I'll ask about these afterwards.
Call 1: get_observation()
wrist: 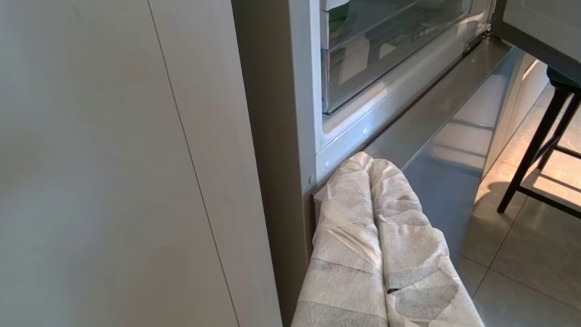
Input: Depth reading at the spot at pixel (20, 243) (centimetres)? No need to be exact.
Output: Around 27 cm
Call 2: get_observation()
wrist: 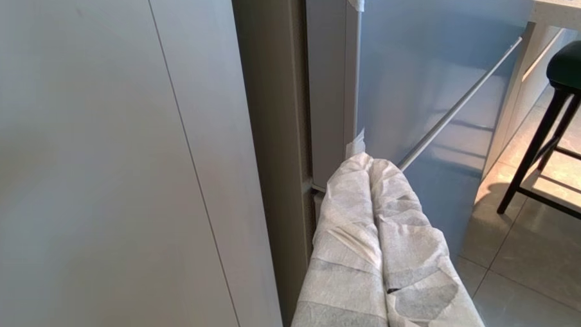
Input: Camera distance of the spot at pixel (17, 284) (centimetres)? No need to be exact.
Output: Around 27 cm
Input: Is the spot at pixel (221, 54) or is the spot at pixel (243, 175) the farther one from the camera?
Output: The spot at pixel (243, 175)
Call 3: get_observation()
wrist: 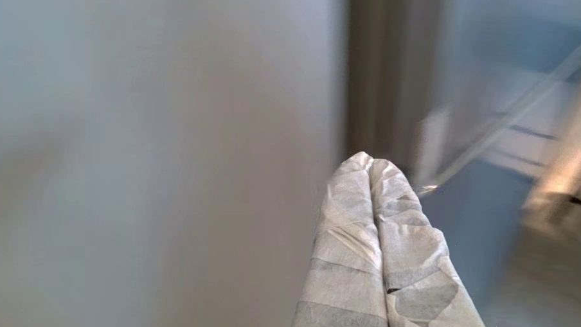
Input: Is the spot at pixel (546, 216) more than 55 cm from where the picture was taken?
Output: Yes
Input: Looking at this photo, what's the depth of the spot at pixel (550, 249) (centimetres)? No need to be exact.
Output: Around 126 cm
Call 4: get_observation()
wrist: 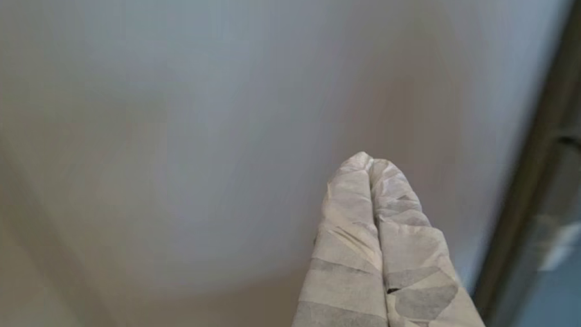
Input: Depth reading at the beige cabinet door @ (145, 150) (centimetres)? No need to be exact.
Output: Around 32 cm
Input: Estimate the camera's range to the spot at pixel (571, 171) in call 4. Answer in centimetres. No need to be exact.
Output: Around 48 cm
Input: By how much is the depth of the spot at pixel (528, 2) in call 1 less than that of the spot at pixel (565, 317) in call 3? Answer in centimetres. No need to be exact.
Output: 41 cm
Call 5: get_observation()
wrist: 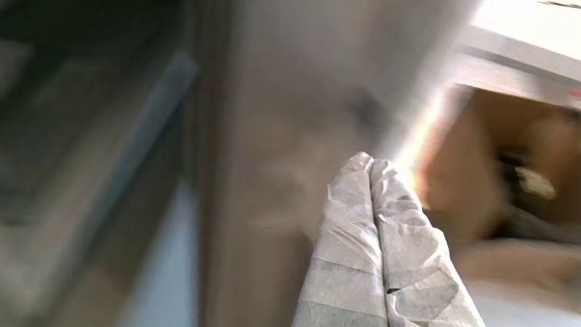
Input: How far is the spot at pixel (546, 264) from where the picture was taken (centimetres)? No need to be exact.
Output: Around 127 cm
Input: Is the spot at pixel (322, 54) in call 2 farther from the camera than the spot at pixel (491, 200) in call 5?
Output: No
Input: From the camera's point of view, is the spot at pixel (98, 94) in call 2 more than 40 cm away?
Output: No
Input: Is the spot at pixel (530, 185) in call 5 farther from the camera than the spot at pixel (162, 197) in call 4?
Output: Yes
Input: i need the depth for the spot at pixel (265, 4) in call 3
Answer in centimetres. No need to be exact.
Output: Around 28 cm
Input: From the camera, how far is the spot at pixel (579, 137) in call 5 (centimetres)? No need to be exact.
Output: Around 133 cm
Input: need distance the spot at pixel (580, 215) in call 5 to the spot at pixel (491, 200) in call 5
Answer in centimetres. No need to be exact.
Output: Around 47 cm
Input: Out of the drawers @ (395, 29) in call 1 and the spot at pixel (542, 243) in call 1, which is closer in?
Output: The drawers @ (395, 29) in call 1
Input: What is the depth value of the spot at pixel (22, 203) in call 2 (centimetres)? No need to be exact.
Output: Around 26 cm
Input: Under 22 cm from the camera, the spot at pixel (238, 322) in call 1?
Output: No
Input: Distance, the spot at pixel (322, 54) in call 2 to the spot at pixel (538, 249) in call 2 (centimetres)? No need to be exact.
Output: Around 128 cm
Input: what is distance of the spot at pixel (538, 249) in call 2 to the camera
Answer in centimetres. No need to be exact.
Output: Around 127 cm
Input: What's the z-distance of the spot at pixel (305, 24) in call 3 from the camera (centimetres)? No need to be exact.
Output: Around 31 cm
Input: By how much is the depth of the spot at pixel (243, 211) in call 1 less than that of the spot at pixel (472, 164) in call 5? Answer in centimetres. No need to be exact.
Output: 84 cm
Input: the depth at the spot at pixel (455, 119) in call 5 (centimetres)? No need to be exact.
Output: Around 133 cm
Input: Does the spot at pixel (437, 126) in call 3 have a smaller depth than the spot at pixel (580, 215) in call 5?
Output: Yes
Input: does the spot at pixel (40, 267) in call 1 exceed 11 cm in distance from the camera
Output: Yes
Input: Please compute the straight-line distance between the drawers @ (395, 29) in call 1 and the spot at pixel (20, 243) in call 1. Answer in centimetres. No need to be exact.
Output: Around 48 cm
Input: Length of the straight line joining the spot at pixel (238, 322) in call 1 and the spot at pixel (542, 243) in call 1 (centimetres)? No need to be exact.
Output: Around 122 cm
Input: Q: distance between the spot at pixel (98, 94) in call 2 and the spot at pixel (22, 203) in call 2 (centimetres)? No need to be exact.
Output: Around 8 cm
